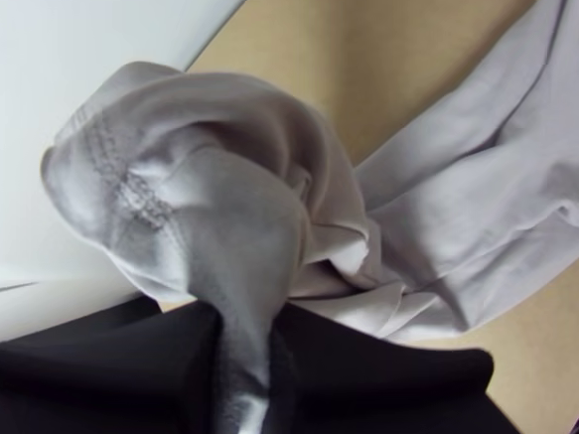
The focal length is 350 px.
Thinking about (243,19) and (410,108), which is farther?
(243,19)

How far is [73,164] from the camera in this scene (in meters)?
0.083

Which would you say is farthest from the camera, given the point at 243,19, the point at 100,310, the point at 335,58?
the point at 100,310

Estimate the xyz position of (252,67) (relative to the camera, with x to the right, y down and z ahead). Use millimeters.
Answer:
(-34, -154, 328)

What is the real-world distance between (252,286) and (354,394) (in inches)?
1.95

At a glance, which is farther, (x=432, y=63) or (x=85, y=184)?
(x=432, y=63)

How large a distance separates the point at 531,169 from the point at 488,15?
5.01 inches

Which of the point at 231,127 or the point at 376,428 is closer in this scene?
the point at 376,428

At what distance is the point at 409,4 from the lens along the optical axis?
0.241 m

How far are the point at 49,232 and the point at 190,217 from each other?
0.581m

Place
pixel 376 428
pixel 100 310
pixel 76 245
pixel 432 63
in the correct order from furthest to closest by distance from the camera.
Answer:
1. pixel 100 310
2. pixel 76 245
3. pixel 432 63
4. pixel 376 428

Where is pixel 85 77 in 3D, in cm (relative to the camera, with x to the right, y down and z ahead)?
(-21.2, -15.0, 29.7)

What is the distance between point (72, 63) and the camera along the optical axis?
0.269 metres

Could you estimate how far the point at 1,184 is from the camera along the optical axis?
1.076 ft

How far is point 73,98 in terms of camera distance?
310mm

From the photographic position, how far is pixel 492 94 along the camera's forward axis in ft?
0.727

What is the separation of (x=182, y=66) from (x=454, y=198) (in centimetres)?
33.6

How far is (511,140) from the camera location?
218 mm

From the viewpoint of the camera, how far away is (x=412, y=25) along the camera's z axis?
245 millimetres

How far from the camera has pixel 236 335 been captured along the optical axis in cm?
8.2

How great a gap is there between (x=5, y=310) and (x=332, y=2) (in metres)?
1.001

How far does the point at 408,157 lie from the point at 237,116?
0.203 m

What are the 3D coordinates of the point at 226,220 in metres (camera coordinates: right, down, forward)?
(-0.016, 0.001, 0.087)
